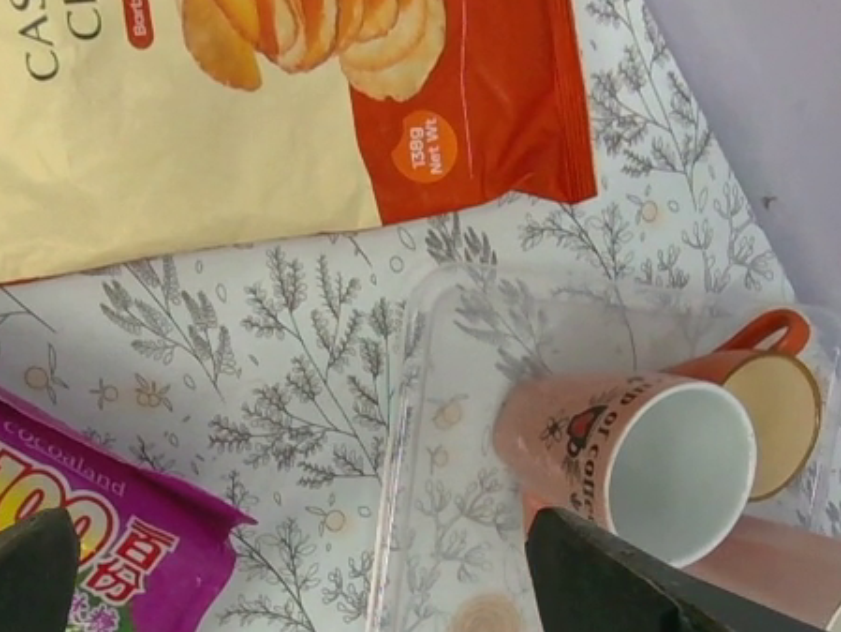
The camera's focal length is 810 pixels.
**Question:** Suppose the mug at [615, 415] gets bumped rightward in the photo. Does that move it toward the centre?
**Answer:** no

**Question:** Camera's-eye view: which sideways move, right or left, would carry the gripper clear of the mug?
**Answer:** left

